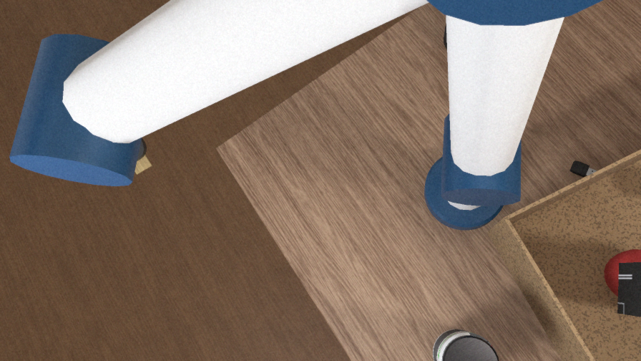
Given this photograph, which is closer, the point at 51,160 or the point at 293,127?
the point at 51,160

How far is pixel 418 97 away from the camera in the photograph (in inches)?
30.38

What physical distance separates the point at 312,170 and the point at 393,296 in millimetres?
228

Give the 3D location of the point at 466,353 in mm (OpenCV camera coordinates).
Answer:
(163, 192, 539)

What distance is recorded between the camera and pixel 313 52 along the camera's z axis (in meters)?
0.262

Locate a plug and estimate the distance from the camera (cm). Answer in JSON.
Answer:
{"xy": [581, 169], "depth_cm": 69.6}

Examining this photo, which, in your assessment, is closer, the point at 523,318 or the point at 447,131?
the point at 447,131

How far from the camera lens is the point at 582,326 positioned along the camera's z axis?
25.53 inches

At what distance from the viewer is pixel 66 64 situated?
34.9 centimetres

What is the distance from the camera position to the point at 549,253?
26.72 inches

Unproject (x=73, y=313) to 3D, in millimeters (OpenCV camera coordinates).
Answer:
(-863, 464, 1694)

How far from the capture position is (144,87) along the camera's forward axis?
0.980 ft

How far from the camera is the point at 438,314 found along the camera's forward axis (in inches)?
26.93

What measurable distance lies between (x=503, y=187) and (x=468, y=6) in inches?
13.01

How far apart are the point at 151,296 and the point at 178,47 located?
5.095 feet

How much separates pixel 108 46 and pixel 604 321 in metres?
0.672

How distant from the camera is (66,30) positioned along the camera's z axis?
6.617 feet

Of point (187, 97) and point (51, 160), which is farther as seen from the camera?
point (51, 160)
